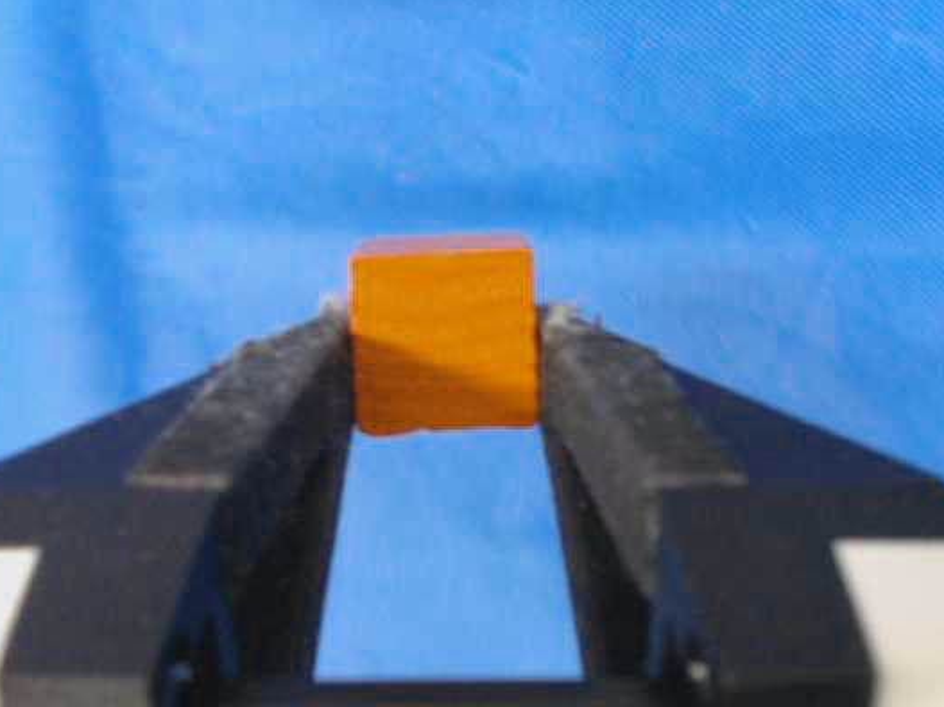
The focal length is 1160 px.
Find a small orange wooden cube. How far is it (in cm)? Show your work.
Position in the image: (445, 332)
Edges: (354, 338), (534, 328)
Size in the image = sqrt((534 - 354)^2 + (338 - 328)^2) = 180 px
Physical size ≈ 2.4 cm
Distance from the camera = focal length * physical size / size in the image = 1160 * 2.4 / 180 = 15.5 cm
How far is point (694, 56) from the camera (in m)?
0.259
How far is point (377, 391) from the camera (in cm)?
15.6
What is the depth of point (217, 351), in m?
0.272
